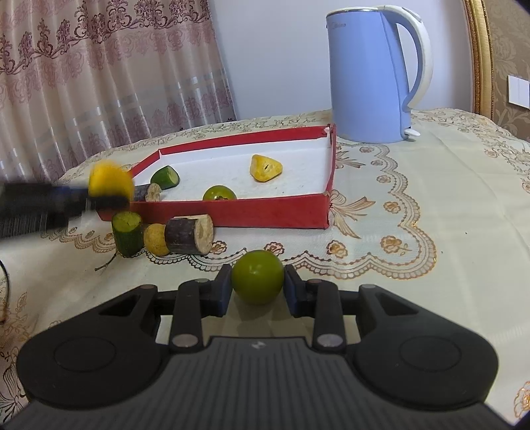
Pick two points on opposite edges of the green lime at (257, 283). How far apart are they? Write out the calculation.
Actual size ≈ 3.1 cm
Edge pixels: (257, 250), (257, 305)
Apparent size = 305 - 250 = 55 px
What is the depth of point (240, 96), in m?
1.31
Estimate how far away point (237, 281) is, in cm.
13.2
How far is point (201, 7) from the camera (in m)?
1.03
